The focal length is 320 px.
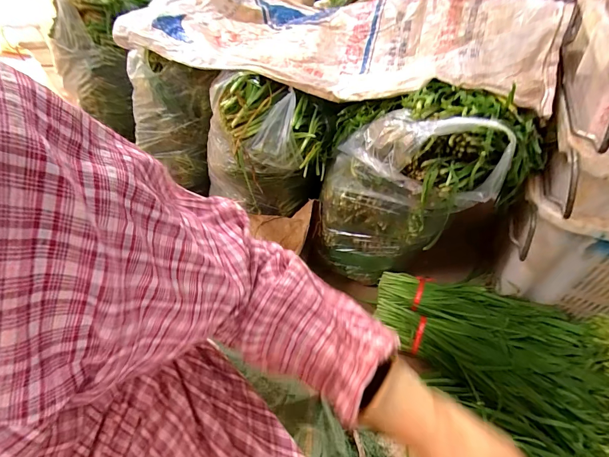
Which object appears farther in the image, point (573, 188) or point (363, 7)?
point (363, 7)

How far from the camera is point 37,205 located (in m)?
0.135

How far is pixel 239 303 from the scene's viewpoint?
0.980 ft

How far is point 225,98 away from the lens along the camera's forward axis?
26.20 inches

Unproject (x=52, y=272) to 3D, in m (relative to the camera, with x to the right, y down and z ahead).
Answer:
(-0.114, 0.020, 0.146)

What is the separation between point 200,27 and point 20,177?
34.52 inches

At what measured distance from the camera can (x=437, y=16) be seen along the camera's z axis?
2.225 ft

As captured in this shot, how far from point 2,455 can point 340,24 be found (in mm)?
868

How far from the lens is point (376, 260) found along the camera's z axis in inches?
30.77

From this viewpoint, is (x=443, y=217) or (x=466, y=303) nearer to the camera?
(x=443, y=217)

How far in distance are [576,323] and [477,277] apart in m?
0.211

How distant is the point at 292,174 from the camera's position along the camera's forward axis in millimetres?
804

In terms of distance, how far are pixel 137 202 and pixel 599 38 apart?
64.2 cm

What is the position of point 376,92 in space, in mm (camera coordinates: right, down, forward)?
(134, -251, 599)

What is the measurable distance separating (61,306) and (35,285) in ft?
0.056

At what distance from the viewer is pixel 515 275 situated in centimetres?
69.1

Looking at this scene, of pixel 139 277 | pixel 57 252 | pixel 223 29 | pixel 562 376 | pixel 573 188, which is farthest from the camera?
pixel 223 29

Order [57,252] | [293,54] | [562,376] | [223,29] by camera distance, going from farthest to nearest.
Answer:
1. [223,29]
2. [293,54]
3. [562,376]
4. [57,252]

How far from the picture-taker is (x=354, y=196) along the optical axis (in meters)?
0.657

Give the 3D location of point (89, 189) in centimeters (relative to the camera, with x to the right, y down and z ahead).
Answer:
(-10.5, -1.9, 15.7)

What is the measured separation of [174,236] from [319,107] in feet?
1.852

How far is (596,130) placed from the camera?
44.9 centimetres

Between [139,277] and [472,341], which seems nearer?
[139,277]
